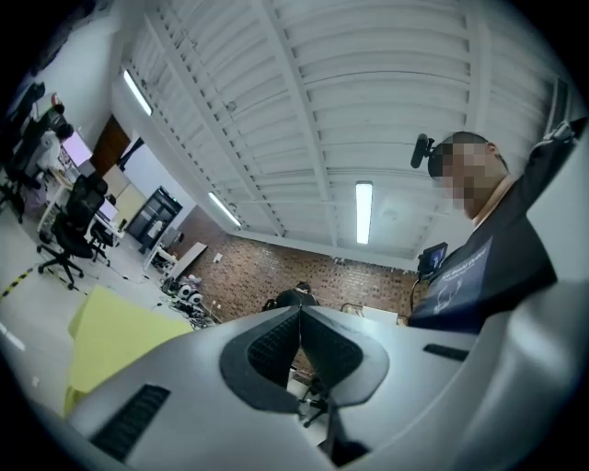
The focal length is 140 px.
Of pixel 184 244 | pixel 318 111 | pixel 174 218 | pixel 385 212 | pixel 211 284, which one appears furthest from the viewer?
pixel 174 218

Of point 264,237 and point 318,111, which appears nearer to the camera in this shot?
point 318,111

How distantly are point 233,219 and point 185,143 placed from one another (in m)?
2.238

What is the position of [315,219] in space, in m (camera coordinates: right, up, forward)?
(0.380, 0.375, 2.965)

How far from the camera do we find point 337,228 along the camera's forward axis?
9.531 ft

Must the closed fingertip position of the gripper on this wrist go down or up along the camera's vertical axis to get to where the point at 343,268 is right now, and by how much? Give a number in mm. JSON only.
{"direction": "down", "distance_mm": 605}

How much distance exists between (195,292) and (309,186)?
4148 millimetres

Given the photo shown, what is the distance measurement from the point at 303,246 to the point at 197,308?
3.110m

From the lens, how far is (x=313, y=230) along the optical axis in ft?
10.953

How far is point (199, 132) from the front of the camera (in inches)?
77.55

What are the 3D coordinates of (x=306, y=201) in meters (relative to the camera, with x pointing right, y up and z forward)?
(0.172, 0.661, 2.510)

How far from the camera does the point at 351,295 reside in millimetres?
2408

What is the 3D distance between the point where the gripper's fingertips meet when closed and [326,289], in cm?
277.9

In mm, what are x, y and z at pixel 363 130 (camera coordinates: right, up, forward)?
(744, 1198, 1245)

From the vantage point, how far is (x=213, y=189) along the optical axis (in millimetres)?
3413

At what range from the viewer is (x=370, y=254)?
9.034 ft

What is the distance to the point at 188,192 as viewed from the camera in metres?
3.338

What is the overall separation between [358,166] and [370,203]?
1.816ft

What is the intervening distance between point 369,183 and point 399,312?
2218 millimetres

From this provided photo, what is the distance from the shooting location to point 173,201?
641.1 cm

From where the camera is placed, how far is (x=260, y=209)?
121.70 inches

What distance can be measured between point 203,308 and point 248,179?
11.787 ft

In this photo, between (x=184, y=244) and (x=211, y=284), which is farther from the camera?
(x=184, y=244)

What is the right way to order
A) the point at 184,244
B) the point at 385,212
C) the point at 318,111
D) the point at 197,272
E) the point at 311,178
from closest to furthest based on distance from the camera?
the point at 318,111 → the point at 385,212 → the point at 311,178 → the point at 197,272 → the point at 184,244

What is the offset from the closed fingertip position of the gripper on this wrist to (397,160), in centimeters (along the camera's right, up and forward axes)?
(119.5, 97.8, 123.5)

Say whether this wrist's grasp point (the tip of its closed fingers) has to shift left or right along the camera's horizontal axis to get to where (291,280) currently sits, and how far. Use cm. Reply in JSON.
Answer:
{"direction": "left", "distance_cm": 14.8}
